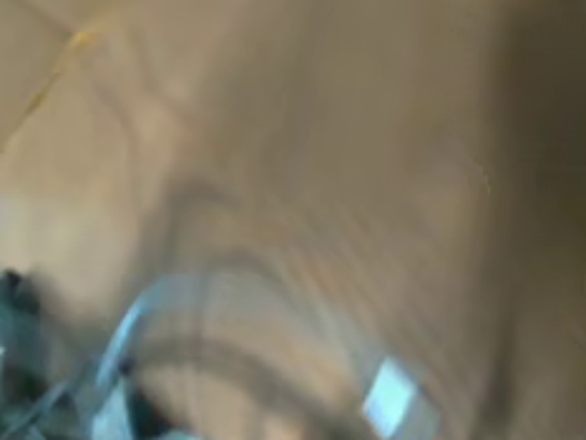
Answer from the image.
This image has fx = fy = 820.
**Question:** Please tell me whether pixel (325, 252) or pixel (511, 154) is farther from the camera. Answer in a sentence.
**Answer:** In terms of distance to the camera, between pixel (325, 252) and pixel (511, 154) the larger belongs to pixel (325, 252).

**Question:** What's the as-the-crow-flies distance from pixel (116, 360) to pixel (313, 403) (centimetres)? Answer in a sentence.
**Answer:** Taking depth into account, pixel (116, 360) and pixel (313, 403) are 19.2 centimeters apart.

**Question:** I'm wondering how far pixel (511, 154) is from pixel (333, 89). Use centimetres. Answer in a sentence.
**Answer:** The vector from pixel (333, 89) to pixel (511, 154) has a length of 15.7 centimeters.

